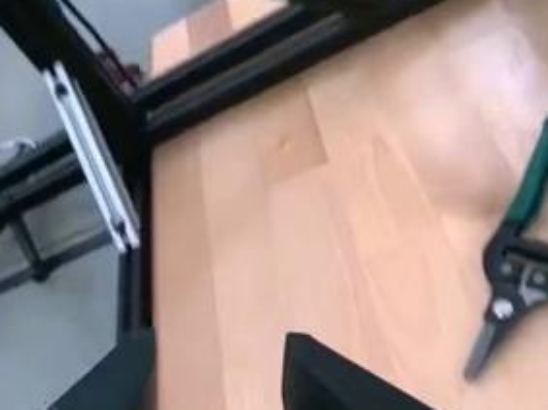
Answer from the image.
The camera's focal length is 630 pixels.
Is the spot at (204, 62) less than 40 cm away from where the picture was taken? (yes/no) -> no
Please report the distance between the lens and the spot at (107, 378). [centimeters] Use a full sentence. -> The picture puts the spot at (107, 378) at a depth of 8.1 cm.
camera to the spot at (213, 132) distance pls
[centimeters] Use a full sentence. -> The distance between the lens and the spot at (213, 132) is 51.5 cm.
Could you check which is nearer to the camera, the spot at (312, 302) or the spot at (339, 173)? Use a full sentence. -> Between the spot at (339, 173) and the spot at (312, 302), the nearer to the camera turns out to be the spot at (312, 302).
